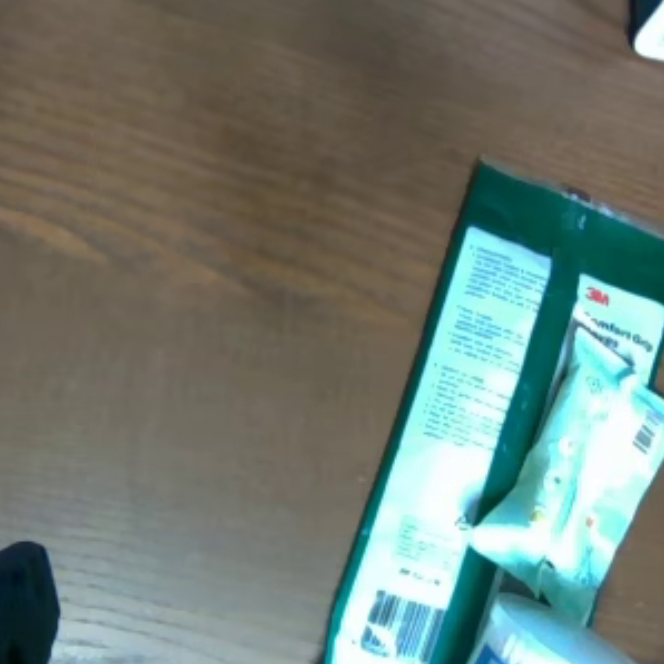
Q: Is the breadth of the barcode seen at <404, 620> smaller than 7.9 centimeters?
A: Yes.
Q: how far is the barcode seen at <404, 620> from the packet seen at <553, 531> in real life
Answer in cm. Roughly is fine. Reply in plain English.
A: From the packet seen at <553, 531> to the barcode seen at <404, 620> it is 9 centimeters.
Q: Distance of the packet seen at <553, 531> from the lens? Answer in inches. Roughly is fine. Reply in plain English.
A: The depth of the packet seen at <553, 531> is 14 inches.
